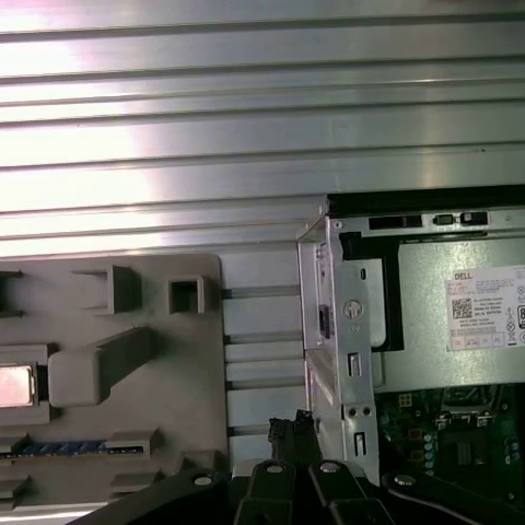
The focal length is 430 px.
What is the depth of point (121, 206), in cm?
38.1
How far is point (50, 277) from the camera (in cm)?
37.2
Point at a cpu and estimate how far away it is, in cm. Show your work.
Pixel: (12, 385)
Endpoints: (13, 365), (13, 407)
Size in pixels = 407 − 365 = 42 px
True size ≈ 3.4 cm
Distance = focal length × true size ÷ size in pixels = 430 × 3.4 ÷ 42 = 34.8 cm
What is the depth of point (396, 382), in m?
0.222
